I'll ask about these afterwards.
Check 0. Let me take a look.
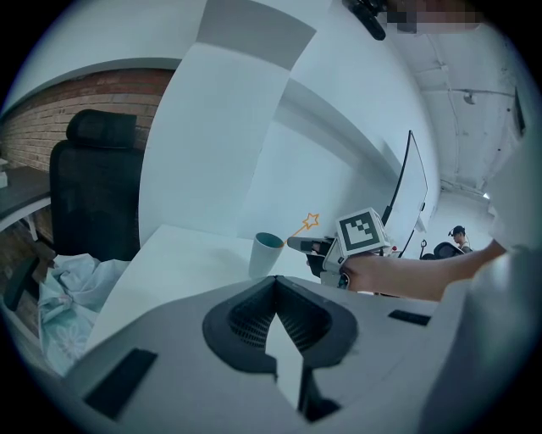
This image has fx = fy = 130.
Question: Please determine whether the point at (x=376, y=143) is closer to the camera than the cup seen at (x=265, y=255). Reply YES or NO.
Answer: NO

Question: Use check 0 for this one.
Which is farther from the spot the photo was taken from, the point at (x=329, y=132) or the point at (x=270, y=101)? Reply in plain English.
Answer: Farther: the point at (x=329, y=132)

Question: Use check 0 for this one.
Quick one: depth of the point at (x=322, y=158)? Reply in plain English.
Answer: It's roughly 712 mm from the lens.

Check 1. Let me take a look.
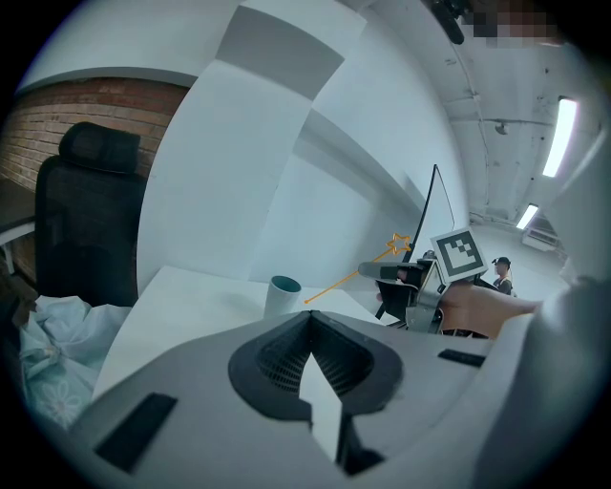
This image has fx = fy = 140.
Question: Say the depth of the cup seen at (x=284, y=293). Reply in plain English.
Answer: About 304 mm.

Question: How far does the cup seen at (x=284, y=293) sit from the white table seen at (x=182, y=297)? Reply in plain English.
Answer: About 260 mm, straight-line.

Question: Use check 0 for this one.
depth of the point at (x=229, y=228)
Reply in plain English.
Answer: Approximately 492 mm.

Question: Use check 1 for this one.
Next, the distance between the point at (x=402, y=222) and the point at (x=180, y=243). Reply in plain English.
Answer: Best guess: 1500 mm.

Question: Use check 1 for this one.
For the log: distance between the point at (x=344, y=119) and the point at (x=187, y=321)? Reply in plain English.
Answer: Around 870 mm, point to point.

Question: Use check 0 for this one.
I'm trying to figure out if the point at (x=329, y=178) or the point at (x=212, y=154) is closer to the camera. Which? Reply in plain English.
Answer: I'd say the point at (x=212, y=154).

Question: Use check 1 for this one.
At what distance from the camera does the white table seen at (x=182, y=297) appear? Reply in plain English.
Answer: It's roughly 279 mm from the lens.

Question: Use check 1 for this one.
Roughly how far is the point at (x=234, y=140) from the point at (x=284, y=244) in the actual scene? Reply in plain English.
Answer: Estimated: 500 mm.

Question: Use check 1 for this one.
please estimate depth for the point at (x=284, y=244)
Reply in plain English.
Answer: It's about 726 mm away.

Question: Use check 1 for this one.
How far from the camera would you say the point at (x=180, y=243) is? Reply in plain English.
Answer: Its depth is about 369 mm.

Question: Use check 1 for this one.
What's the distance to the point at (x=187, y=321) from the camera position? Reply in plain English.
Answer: The camera is 228 mm from the point at (x=187, y=321).

